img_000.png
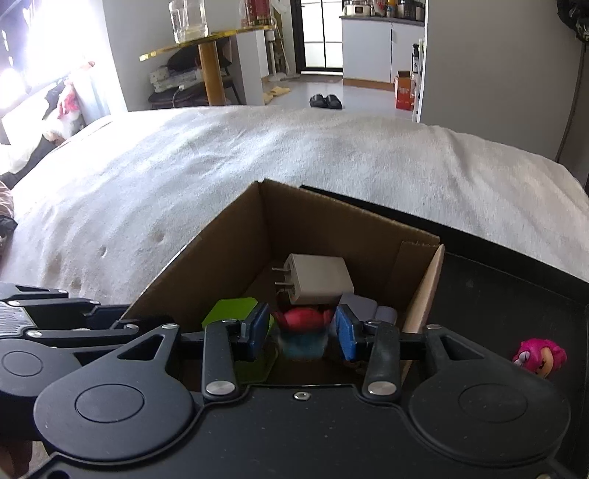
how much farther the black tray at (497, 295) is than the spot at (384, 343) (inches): 5.6
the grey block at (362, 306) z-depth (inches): 7.1
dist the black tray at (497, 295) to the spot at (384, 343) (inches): 8.8
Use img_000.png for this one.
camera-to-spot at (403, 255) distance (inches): 7.1
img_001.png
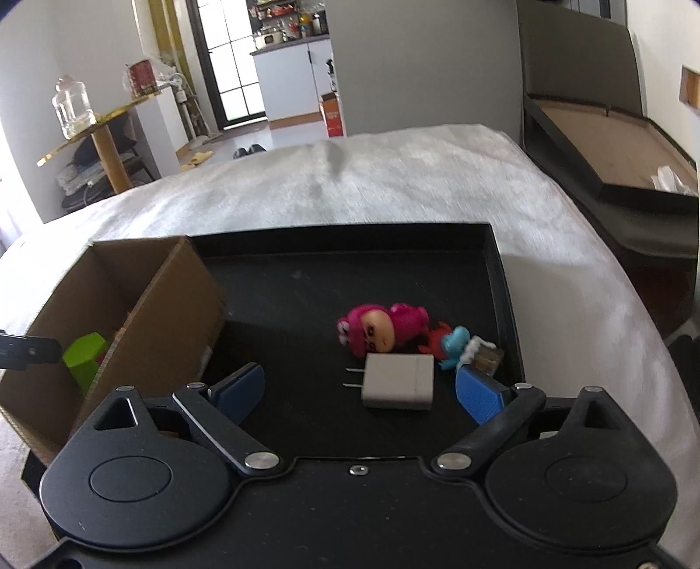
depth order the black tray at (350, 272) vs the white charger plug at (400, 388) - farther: black tray
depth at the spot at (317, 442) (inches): 7.5
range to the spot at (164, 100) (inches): 83.4
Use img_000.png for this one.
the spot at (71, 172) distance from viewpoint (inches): 21.9
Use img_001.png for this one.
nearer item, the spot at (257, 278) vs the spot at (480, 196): spot at (257, 278)
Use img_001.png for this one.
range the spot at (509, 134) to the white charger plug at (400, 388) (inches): 64.1
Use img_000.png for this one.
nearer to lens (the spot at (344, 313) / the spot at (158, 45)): spot at (344, 313)
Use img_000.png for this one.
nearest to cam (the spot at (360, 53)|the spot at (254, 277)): spot at (254, 277)
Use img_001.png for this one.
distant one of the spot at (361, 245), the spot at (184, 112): spot at (184, 112)
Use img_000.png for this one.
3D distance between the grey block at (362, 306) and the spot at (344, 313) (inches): 2.9
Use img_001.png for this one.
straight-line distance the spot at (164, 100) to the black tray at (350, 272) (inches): 116.4
